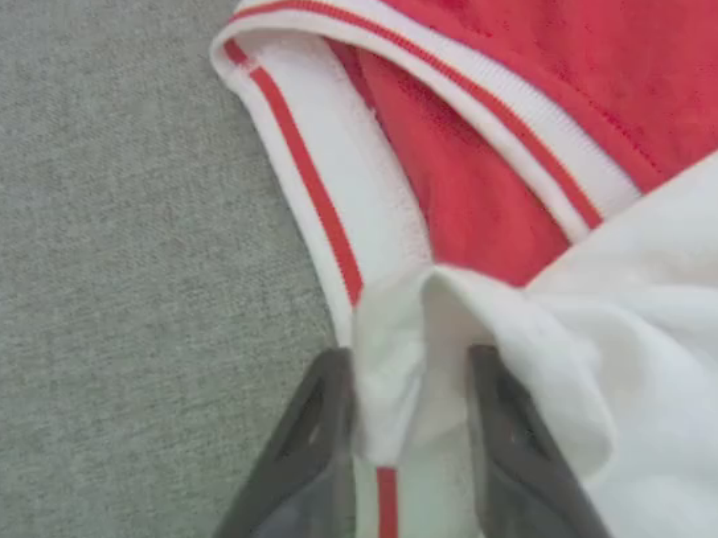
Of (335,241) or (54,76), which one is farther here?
(54,76)

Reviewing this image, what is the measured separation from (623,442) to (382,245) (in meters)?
0.06

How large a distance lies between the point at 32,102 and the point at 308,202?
0.07 metres

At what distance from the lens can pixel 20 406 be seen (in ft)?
0.43

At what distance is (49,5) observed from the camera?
166 mm

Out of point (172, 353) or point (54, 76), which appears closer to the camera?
point (172, 353)

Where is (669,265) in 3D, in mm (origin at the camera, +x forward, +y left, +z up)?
(108, -53, 1)

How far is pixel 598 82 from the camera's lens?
0.13 m

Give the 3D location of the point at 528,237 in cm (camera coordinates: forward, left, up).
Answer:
(12.4, -3.3, 0.6)

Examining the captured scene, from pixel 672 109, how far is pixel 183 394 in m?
0.11

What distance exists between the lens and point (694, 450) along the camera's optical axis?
0.320 ft

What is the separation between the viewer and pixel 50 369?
133mm

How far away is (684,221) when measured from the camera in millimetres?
109

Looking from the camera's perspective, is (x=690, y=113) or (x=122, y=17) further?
(x=122, y=17)

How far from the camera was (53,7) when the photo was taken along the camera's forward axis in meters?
0.17

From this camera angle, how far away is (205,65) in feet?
0.50

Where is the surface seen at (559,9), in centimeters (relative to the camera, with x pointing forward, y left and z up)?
(14.2, -4.4, 5.6)

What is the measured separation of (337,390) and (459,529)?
0.04 metres

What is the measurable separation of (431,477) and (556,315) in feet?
0.12

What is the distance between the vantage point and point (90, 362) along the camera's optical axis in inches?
5.19

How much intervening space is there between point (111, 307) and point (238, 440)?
0.04 metres
